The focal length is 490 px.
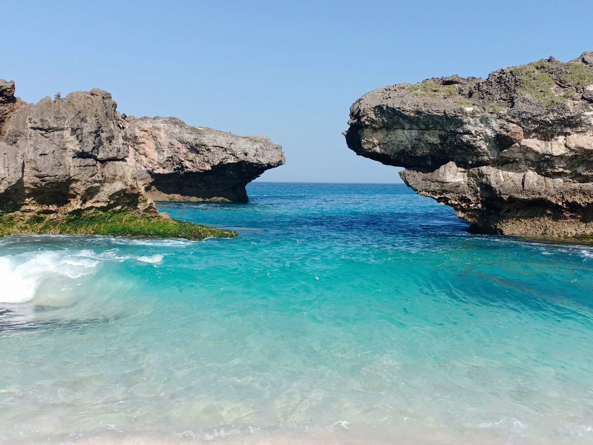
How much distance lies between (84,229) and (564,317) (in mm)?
17039

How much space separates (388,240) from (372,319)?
10940 mm

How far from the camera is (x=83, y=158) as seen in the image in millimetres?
18392

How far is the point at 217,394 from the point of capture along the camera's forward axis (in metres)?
7.08

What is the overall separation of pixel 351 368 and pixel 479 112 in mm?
14248

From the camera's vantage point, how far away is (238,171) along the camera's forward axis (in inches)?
1677

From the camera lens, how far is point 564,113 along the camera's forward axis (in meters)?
18.3

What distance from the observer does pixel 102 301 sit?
11.9 meters

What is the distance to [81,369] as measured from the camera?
25.7 ft

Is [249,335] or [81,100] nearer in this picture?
[249,335]

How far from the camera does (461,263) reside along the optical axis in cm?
1589

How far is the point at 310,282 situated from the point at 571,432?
26.1 ft

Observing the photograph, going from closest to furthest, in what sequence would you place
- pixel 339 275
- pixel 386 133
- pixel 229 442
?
1. pixel 229 442
2. pixel 339 275
3. pixel 386 133

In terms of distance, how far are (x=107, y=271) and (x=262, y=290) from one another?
14.6 ft

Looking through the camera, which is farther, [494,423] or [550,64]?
[550,64]

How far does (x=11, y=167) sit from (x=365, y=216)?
76.0ft

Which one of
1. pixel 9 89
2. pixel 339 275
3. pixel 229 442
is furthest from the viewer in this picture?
pixel 9 89

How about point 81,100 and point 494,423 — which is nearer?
point 494,423

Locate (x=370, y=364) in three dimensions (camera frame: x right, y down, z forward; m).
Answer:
(1.24, 2.36, 8.16)

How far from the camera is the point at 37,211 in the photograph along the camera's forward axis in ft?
60.5

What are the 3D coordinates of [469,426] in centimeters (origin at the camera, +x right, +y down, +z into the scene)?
(221, 260, 619)

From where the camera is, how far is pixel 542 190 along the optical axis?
19635 mm

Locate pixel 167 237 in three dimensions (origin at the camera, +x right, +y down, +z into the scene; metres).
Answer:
(-5.27, 0.62, 20.45)
